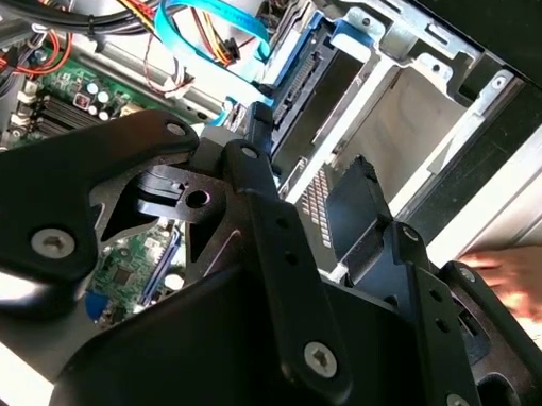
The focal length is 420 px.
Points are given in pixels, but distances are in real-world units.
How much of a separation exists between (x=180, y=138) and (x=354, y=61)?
3.99 inches

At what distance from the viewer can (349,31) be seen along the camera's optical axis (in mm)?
162

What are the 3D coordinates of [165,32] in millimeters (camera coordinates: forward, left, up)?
(155, 40, 64)

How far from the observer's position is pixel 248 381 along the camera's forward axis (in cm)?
6.6

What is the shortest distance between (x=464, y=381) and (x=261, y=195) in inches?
2.19

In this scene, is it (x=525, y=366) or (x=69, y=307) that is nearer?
(x=69, y=307)

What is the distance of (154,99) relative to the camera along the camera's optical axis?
332 millimetres

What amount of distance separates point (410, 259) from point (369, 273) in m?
0.01

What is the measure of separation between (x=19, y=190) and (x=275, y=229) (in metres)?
0.05

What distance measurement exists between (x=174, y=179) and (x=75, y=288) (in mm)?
44

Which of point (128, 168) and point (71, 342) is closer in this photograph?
point (71, 342)

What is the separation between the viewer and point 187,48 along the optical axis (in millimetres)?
154

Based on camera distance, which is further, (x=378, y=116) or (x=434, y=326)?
(x=378, y=116)

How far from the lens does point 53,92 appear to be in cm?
32.4

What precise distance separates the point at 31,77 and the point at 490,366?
0.33 meters

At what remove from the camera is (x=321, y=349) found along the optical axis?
67mm

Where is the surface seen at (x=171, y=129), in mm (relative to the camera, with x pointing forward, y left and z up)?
(108, 26, 19)

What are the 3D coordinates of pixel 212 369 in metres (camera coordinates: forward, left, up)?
(0.065, 0.009, -0.025)

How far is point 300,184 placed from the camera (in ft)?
0.68

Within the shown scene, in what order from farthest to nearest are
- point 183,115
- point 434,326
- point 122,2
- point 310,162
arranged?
point 183,115 → point 122,2 → point 310,162 → point 434,326

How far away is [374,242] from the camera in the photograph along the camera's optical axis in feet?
0.42

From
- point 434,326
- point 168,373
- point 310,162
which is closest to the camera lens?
point 168,373

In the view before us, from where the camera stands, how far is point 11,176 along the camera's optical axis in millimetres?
74
